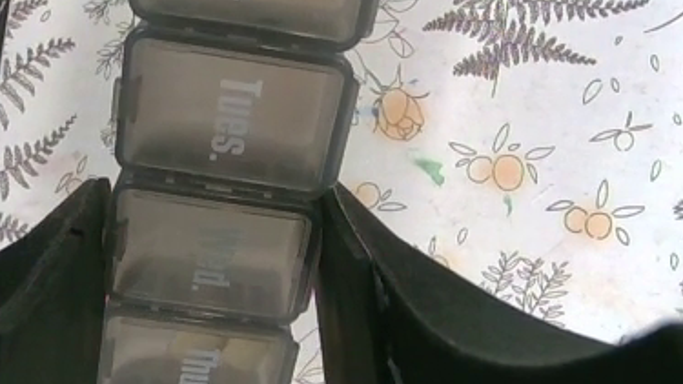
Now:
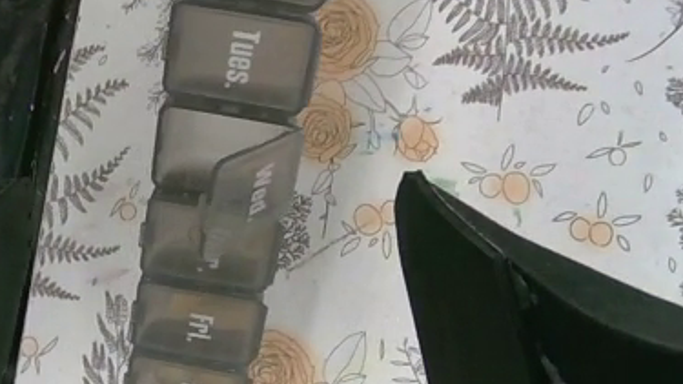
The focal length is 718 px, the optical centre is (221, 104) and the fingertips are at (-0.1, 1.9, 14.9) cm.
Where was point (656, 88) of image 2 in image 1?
[675, 63]
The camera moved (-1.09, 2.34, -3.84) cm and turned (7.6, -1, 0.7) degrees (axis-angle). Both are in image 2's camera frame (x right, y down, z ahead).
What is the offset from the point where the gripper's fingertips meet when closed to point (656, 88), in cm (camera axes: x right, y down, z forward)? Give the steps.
Match in image 1: (675, 63)
Lens distortion: small
With the camera's turn undone = (675, 63) rotated by (-7.6, 1, -0.7) degrees = (693, 153)
Shift in y = 153 - 88 = 65 px
Pixels from centre = 153 - 104 = 49 px
Depth = (focal length * move down - pixels from centre * move ahead) / shift = (718 * 2.34 - 49 * (-3.84)) / 65 = (1680.12 - (-188.16)) / 65 = 1868.28 / 65 = 28.7 cm
Right of the camera ≈ 17.6 cm
Down from the camera ≈ -0.7 cm
From the fingertips = (right, down, depth) - fingertips = (17.6, -0.7, 28.7) - (-0.1, 1.9, 14.9) = (17.7, -2.6, 13.8) cm
If I closed now, would that point be between the fingertips? no
